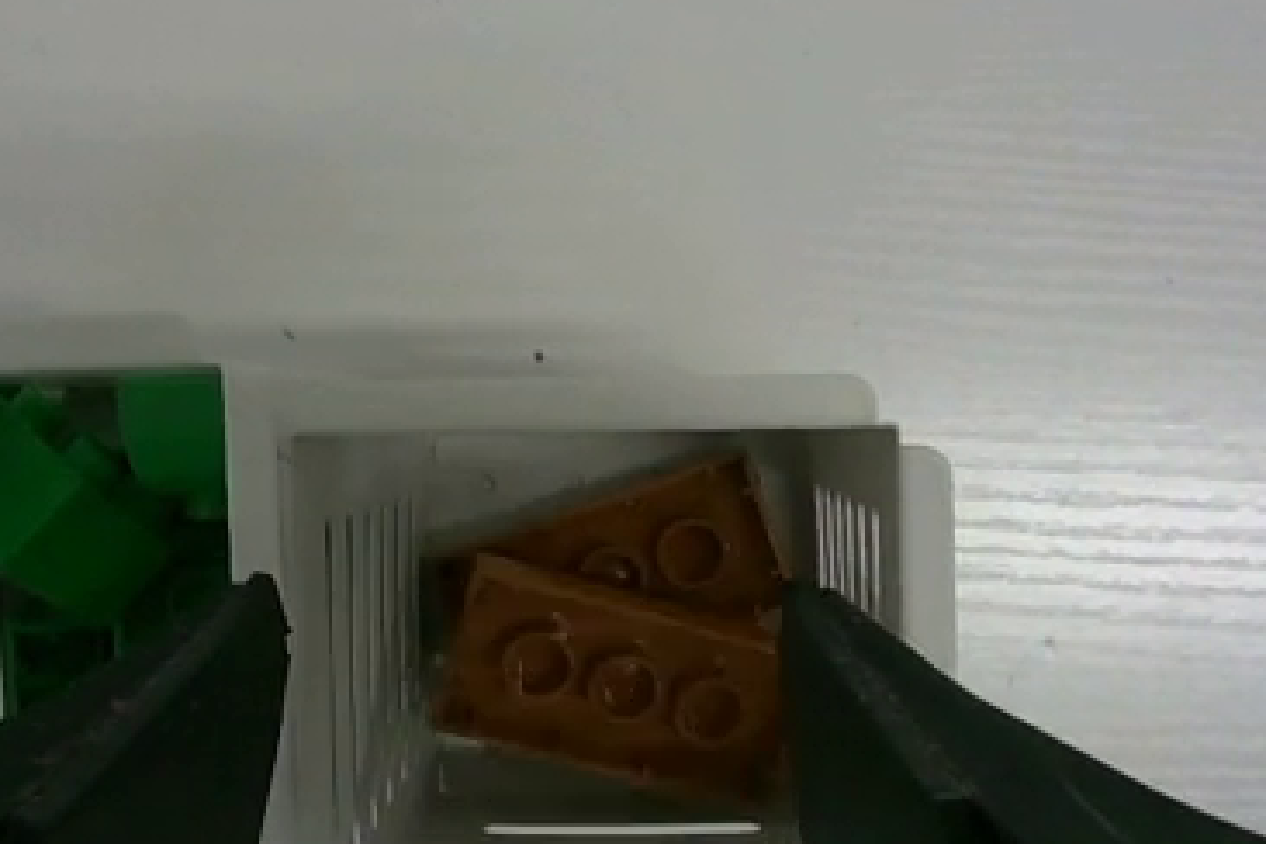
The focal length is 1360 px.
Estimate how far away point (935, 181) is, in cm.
26.2
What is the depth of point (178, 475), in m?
0.218
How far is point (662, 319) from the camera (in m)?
0.266
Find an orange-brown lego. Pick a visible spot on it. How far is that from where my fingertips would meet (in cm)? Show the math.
Where the fingertips would meet: pixel (525, 616), depth ≈ 14.9 cm
Orange-brown lego: pixel (586, 672), depth ≈ 24.1 cm
Ahead = object depth − fingertip depth = 24.1 − 14.9 = 9.2 cm
Right of the fingertips ≈ 0.7 cm
Down from the fingertips ≈ 2.1 cm
Distance = √(ahead² + right² + down²) = √(9.2² + 0.7² + 2.1²) = 9.5 cm
